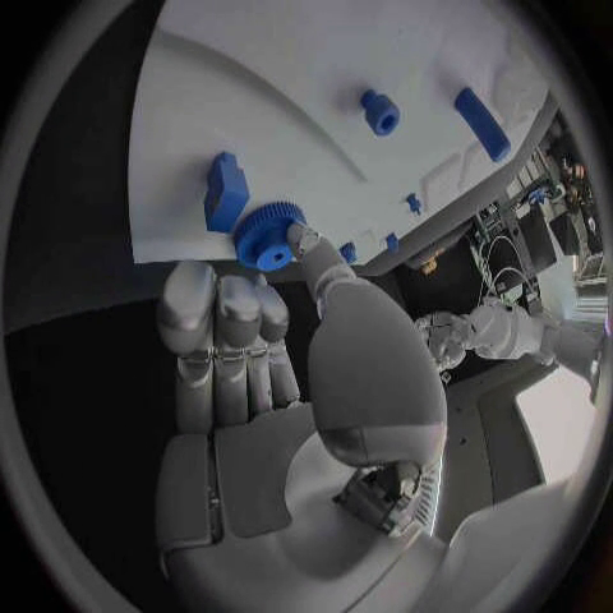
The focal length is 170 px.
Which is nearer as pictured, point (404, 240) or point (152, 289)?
point (152, 289)

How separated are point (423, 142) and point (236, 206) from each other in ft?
0.485

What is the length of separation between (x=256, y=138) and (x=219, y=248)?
0.081 m

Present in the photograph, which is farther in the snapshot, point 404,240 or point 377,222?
point 404,240

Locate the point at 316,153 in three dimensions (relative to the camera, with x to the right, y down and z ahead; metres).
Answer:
(0.009, -0.073, 0.088)

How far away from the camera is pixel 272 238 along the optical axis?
12.0cm

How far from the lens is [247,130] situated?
61 millimetres

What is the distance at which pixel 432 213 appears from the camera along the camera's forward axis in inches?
9.85

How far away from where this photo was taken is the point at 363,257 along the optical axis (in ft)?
1.039

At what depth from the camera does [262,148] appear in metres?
0.073

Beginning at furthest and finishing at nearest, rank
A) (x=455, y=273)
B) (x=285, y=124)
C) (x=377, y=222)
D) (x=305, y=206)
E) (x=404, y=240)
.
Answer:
(x=455, y=273) → (x=404, y=240) → (x=377, y=222) → (x=305, y=206) → (x=285, y=124)

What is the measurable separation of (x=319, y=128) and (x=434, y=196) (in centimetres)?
20.4

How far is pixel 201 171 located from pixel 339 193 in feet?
0.340

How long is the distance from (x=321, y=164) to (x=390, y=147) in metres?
0.055

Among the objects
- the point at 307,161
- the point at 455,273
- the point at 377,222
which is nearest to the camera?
the point at 307,161

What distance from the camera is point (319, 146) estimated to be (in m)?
0.083

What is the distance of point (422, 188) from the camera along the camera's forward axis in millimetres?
159

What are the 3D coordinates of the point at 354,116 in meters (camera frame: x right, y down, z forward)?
(0.029, -0.082, 0.069)

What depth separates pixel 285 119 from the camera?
6.3 cm

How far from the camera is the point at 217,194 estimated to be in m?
0.061

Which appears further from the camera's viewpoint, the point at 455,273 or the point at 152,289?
the point at 455,273

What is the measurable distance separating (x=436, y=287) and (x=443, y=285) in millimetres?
121

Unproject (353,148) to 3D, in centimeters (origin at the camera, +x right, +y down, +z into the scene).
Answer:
(3.3, -8.1, 9.0)
